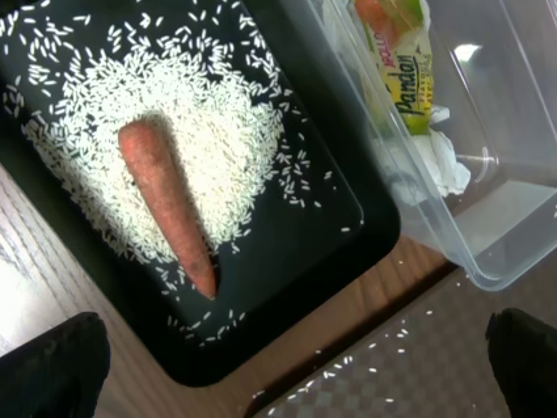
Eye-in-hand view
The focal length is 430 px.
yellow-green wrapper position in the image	(x=405, y=53)
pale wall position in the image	not in frame
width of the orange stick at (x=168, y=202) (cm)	2.4
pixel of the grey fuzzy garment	not in frame
